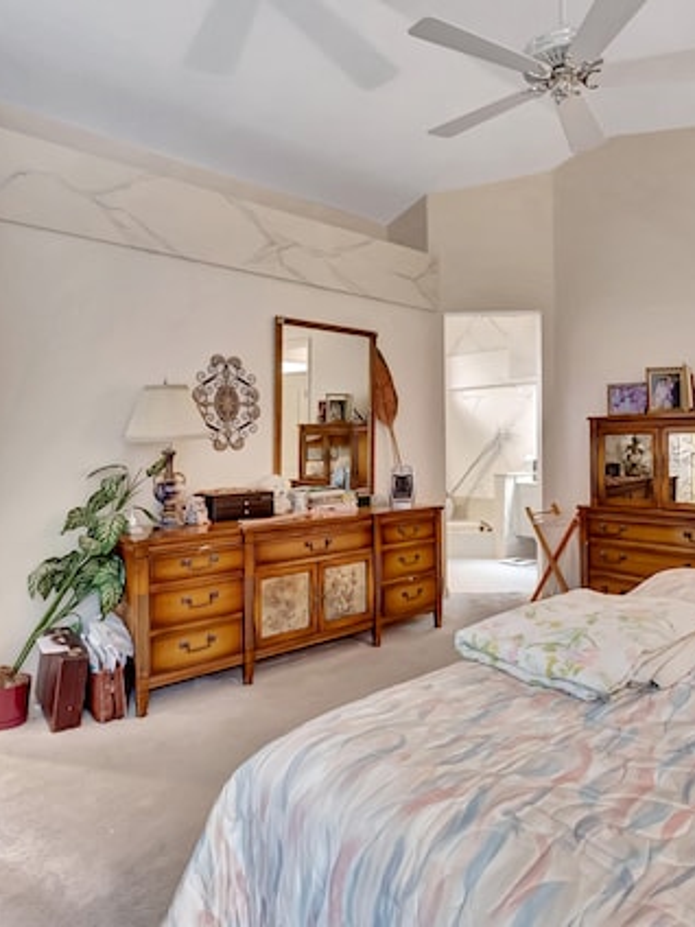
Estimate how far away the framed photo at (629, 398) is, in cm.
436.3
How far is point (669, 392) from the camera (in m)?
4.102
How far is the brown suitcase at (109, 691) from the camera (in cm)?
285.2
